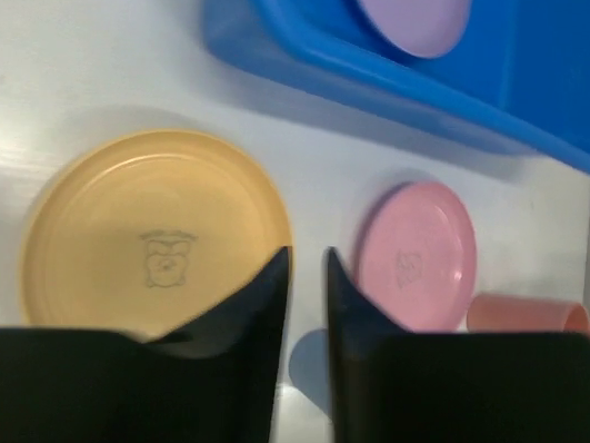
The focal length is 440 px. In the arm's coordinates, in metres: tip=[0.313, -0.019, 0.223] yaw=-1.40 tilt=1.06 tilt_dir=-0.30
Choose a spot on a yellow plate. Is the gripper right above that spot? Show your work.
Yellow plate: pixel (159, 224)
Spot straight below the gripper: (132, 226)
Offset right in the image ≈ 0.019 m
Offset up in the image ≈ 0.001 m
Image right, in the arm's axes = (cos(yaw), sin(yaw)) = (cos(-1.40), sin(-1.40)) = (0.170, -0.985)
Image up, in the arm's axes = (-sin(yaw), cos(yaw)) = (0.985, 0.170)
Move = offset right × image right + offset up × image up = 0.019 × (0.170, -0.985) + 0.001 × (0.985, 0.170) = (0.004, -0.019) m
New position = tip + move = (0.313, -0.019) + (0.004, -0.019) = (0.317, -0.038) m
Distance to move = √(0.004² + (-0.019)²) = 0.019 m
Lined up (within 0.02 m)? 0.019 < 0.02, so yes
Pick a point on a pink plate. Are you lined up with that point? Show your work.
Pink plate: pixel (418, 246)
Spot straight below the gripper: (132, 226)
Offset right in the image ≈ 0.320 m
Offset up in the image ≈ -0.031 m
Image right, in the arm's axes = (cos(yaw), sin(yaw)) = (cos(-1.40), sin(-1.40)) = (0.170, -0.985)
Image up, in the arm's axes = (-sin(yaw), cos(yaw)) = (0.985, 0.170)
Move = offset right × image right + offset up × image up = 0.320 × (0.170, -0.985) + (-0.031) × (0.985, 0.170) = (0.024, -0.320) m
New position = tip + move = (0.313, -0.019) + (0.024, -0.320) = (0.337, -0.339) m
Distance to move = √(0.024² + (-0.320)²) = 0.321 m
Lined up (within 0.02 m)? 0.321 ≥ 0.02, so no
